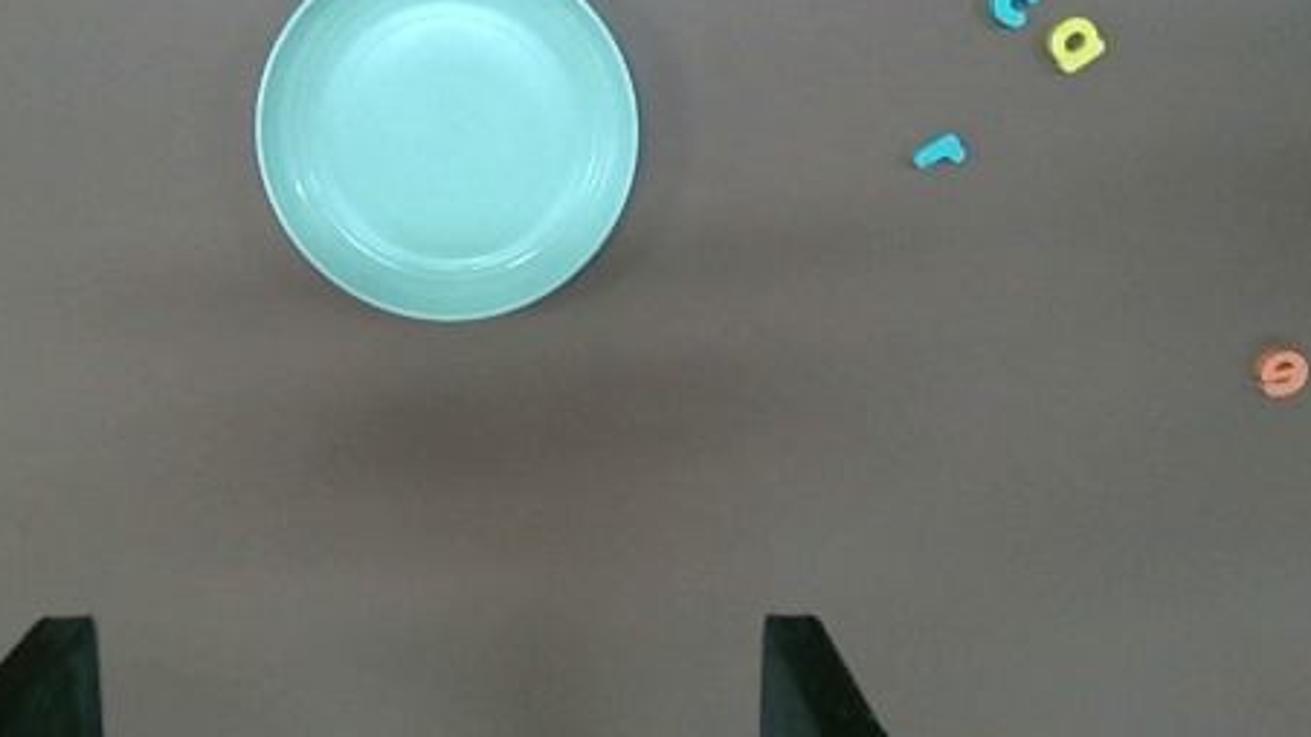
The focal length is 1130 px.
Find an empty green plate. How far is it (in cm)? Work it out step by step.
Pixel: (445, 132)
Edge pixels: (256, 130), (639, 130)
Size in pixels = 639 - 256 = 383 px
Actual size ≈ 19.8 cm
Depth = focal length * actual size / size in pixels = 1130 * 19.8 / 383 = 58.4 cm
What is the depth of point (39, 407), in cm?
64.4
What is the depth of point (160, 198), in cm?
61.8
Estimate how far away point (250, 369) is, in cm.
63.7
